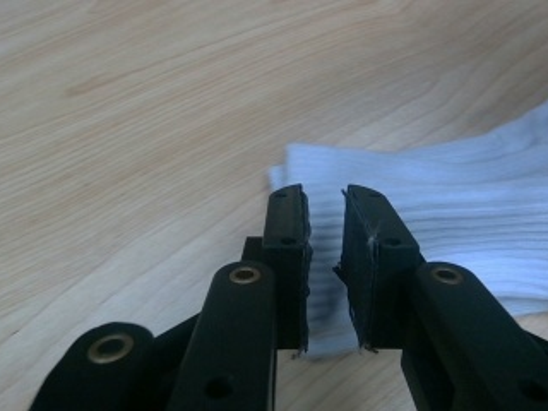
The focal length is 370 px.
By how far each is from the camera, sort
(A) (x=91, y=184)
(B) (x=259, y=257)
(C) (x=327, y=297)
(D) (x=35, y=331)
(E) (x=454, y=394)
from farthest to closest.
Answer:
(A) (x=91, y=184) → (D) (x=35, y=331) → (C) (x=327, y=297) → (B) (x=259, y=257) → (E) (x=454, y=394)

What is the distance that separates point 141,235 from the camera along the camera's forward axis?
0.472 feet

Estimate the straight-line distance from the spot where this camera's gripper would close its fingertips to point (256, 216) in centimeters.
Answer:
3.9

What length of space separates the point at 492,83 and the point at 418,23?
0.051 m

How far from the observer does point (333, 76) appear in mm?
176

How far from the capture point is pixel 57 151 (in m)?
0.166

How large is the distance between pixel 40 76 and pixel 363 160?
16.7 centimetres

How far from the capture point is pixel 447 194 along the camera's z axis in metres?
0.116

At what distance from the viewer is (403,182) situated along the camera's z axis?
0.420 feet

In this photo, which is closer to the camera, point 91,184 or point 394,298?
point 394,298

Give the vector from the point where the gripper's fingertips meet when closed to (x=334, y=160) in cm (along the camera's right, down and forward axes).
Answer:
(0.9, -2.4, 3.0)

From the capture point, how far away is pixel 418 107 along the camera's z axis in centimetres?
16.3

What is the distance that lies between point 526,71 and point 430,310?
16.3 cm

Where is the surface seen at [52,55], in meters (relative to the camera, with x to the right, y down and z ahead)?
(-0.116, -0.079, 0.197)

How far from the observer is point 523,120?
150 millimetres

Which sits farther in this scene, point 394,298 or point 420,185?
point 420,185

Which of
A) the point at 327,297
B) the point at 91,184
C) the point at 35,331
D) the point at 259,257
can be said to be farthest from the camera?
the point at 91,184

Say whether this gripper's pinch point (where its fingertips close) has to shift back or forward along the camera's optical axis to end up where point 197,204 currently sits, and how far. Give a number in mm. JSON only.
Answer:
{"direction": "forward", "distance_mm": 37}

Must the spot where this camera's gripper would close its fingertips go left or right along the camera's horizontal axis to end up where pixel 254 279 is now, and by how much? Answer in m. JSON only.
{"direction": "left", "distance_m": 0.019}

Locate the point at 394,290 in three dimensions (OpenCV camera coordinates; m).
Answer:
(0.025, 0.017, 0.075)

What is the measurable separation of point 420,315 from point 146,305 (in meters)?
0.098

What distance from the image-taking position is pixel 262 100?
0.172m

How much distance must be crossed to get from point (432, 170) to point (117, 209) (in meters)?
0.122

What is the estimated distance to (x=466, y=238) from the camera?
108 millimetres

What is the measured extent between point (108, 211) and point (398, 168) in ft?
0.373

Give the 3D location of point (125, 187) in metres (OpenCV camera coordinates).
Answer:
(-0.061, -0.007, 0.155)

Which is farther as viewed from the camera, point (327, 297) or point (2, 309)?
point (2, 309)
